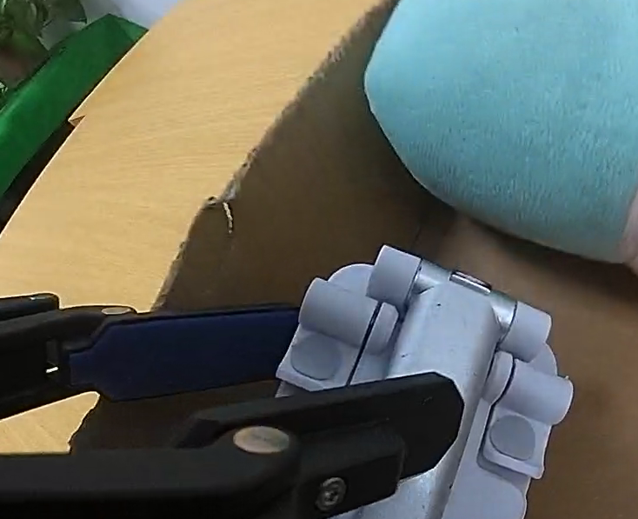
closer to camera (point column 210, row 342 vs point column 157, row 225): point column 210, row 342
closer to camera (point column 515, row 136 vs point column 380, row 223): point column 515, row 136
closer to camera (point column 567, row 63 vs point column 223, row 77): point column 567, row 63
point column 223, row 77–point column 444, row 219 distance: 0.27 meters
point column 157, row 225 to point column 567, row 63 straight line: 0.26 meters
point column 444, row 219 camera distance: 0.20 meters
